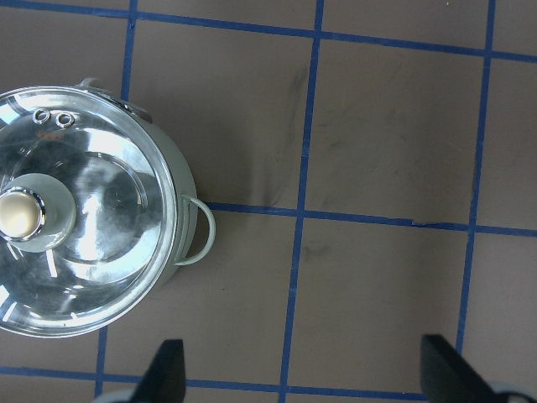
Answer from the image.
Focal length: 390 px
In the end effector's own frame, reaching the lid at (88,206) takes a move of 7.8 inches left, 1.2 inches up and 9.4 inches forward.
